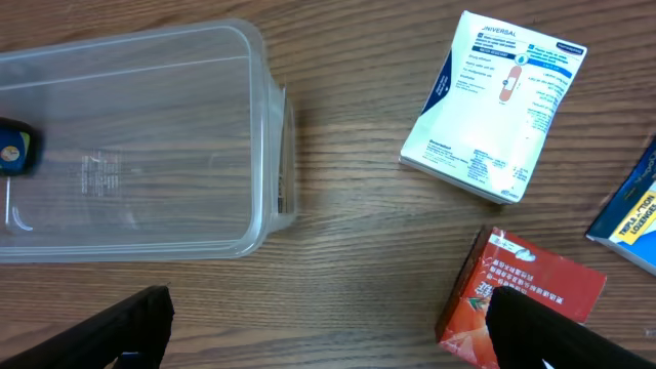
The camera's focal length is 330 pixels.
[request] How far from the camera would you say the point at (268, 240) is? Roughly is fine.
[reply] 0.27 meters
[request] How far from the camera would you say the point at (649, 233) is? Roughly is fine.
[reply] 0.20 meters
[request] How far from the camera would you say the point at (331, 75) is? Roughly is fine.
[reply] 0.28 meters
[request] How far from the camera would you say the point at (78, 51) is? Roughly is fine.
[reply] 0.21 meters
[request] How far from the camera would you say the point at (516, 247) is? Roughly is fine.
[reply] 0.21 meters
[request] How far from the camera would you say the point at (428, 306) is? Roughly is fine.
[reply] 0.25 meters
